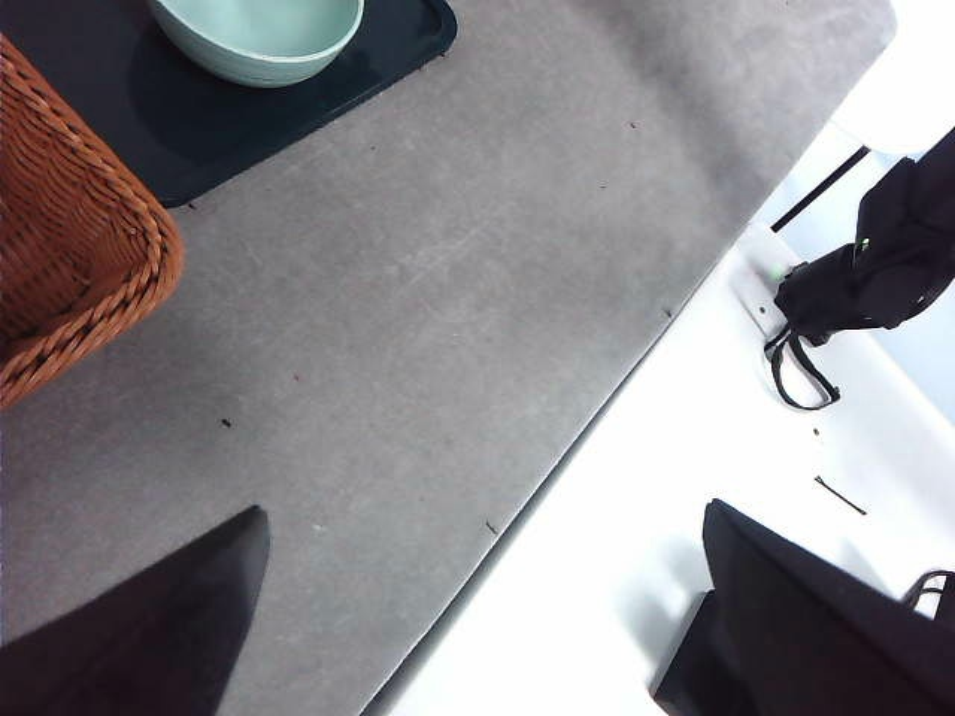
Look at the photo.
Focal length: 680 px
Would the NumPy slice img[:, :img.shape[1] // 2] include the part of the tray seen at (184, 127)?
Yes.
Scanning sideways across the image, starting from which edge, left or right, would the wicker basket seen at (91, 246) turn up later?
Right.
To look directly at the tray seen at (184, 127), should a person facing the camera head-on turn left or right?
Right.
